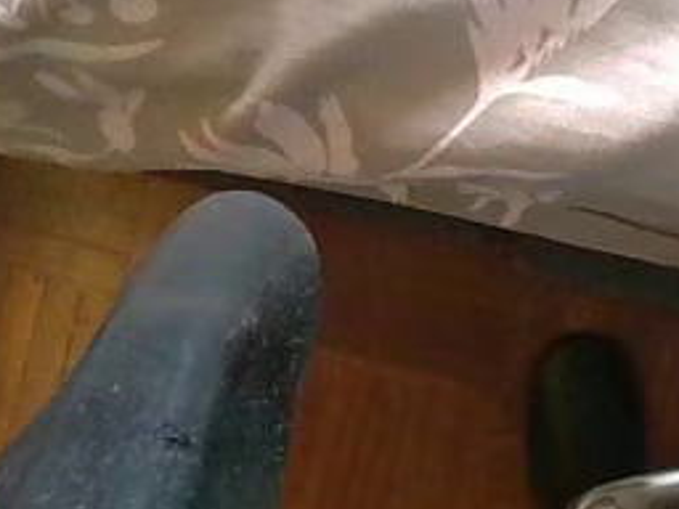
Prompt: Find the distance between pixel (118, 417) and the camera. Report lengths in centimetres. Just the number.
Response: 7

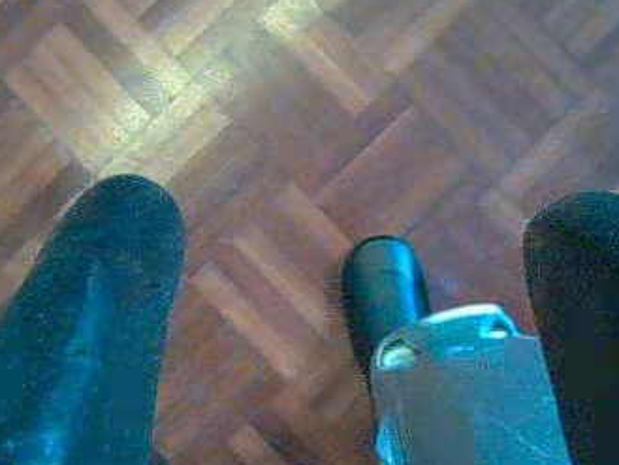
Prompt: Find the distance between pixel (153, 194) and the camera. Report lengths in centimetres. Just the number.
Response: 10

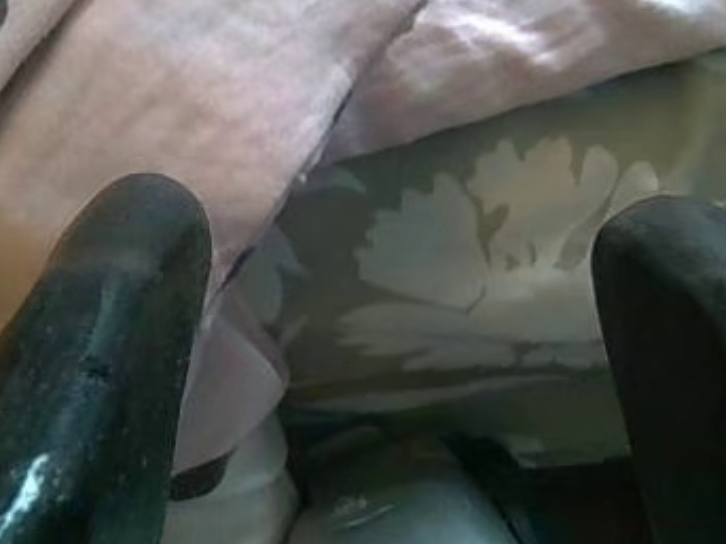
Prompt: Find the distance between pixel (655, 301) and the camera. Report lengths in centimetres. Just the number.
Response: 9

